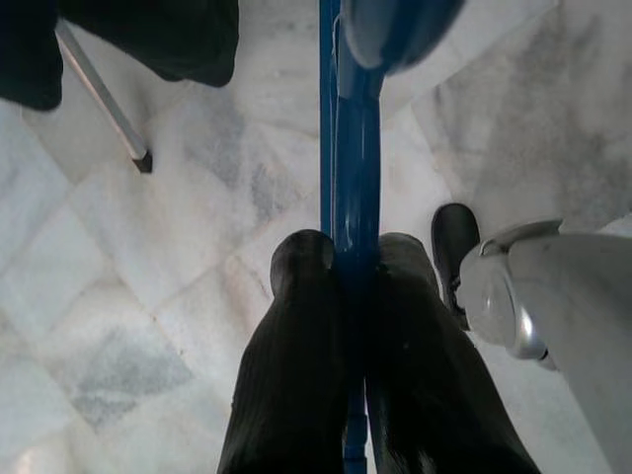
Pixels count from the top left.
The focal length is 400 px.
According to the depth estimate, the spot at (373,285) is 81 millimetres from the camera.
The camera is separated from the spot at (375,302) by 77 millimetres.
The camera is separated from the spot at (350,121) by 75 millimetres.
